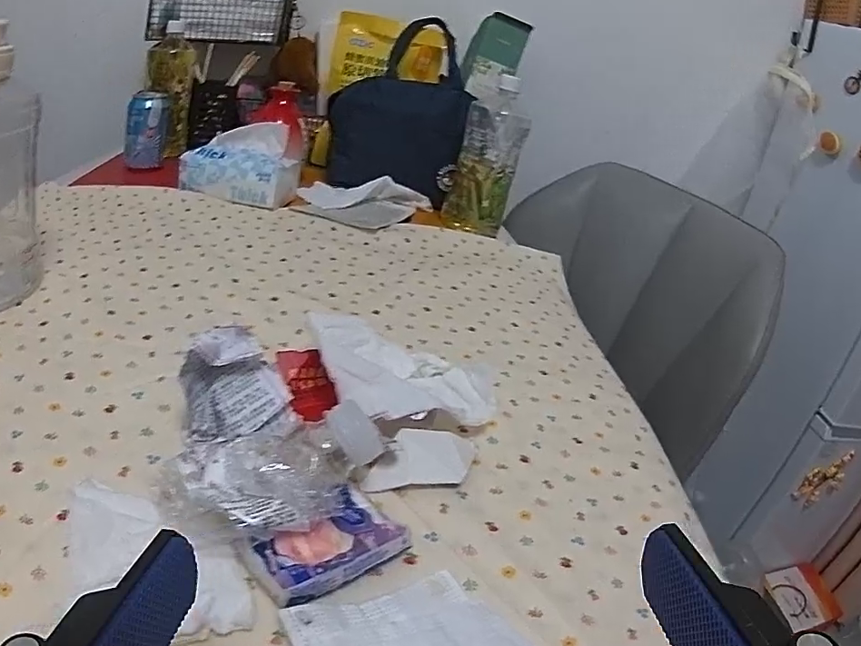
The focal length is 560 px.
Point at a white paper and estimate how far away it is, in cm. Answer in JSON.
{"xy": [419, 456], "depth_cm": 32.2}
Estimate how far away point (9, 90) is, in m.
0.294
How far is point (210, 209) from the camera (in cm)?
61.8
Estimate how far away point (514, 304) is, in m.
0.587
